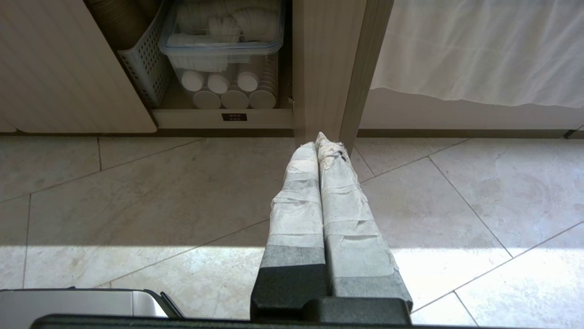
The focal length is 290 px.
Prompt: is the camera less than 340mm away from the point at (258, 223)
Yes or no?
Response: No.

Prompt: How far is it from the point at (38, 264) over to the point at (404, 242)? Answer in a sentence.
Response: distance from the point at (38, 264) to the point at (404, 242) is roughly 921mm

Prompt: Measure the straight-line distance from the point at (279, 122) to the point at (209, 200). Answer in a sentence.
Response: Measured point to point, the point at (279, 122) and the point at (209, 200) are 304mm apart.

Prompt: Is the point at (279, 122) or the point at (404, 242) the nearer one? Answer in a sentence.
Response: Of the point at (279, 122) and the point at (404, 242), the shallower in depth is the point at (404, 242).

